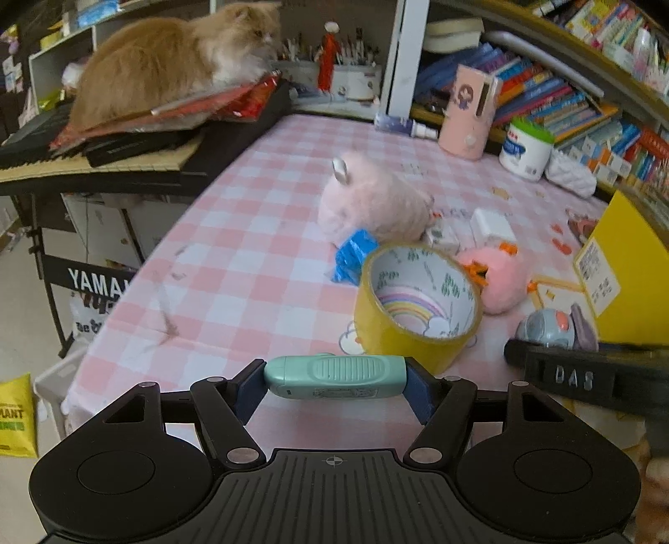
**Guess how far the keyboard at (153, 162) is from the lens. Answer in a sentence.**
That's 13.6 inches.

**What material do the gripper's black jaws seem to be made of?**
Plastic

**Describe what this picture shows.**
A black gripper holds a mint-green object over a cluttered table with a pink checked cover, while a cat rests on a keyboard near shelves of books.

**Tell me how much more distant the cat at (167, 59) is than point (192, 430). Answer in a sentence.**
I'd say 7.7 inches.

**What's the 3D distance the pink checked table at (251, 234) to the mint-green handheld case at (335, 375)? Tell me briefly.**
Around 7.4 inches.

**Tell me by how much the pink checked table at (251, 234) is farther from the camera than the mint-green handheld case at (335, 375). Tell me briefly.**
Estimated 5.8 inches.

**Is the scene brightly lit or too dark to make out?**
Brightly lit

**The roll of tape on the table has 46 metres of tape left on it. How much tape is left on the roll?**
There are 46 metres of tape left on the roll.

